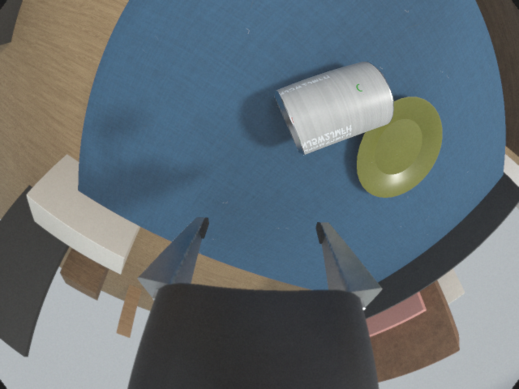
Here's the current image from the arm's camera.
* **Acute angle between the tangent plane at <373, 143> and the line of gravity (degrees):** 68
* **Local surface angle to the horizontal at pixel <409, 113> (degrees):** 23
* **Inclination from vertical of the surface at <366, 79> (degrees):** 45
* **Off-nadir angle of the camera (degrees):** 39
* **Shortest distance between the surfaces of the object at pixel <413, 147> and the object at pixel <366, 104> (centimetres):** 0.9
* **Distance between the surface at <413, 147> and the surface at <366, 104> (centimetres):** 18.6
